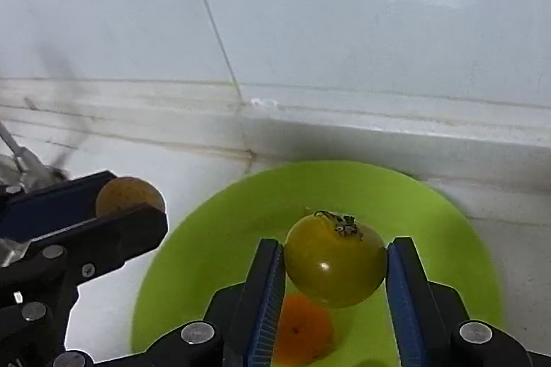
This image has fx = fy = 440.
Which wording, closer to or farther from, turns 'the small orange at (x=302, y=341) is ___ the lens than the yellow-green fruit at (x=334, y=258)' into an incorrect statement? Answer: closer to
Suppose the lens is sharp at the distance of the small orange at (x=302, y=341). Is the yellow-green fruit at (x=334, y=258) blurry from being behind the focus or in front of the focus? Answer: in front of the focus
